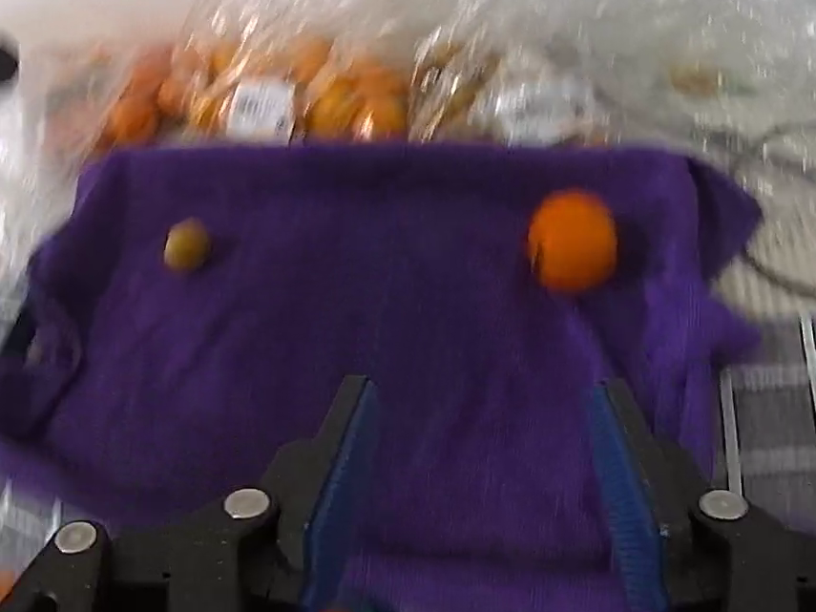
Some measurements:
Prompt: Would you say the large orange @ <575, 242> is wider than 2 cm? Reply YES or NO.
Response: YES

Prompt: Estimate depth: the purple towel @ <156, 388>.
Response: roughly 24.3 cm

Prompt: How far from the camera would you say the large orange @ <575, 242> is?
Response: roughly 24.5 cm

